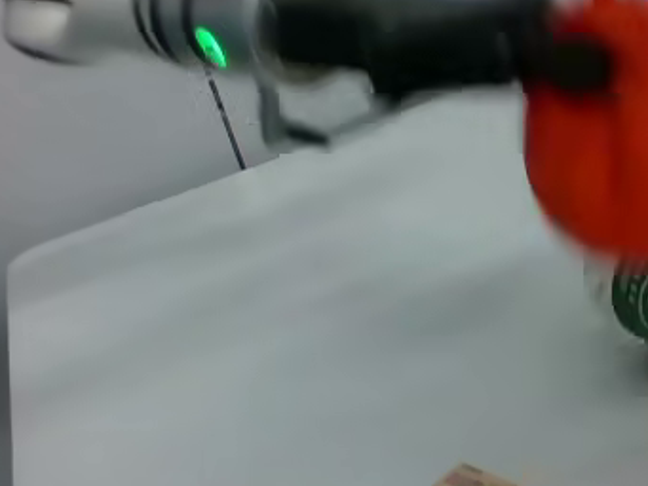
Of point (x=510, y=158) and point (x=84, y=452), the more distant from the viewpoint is point (x=510, y=158).
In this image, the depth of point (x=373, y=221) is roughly seven hundred sixty-seven millimetres.
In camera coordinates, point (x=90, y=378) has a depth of six hundred eighty-one millimetres.
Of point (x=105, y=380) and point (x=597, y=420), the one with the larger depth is point (x=105, y=380).
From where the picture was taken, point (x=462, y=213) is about seven hundred thirty-nine millimetres away.
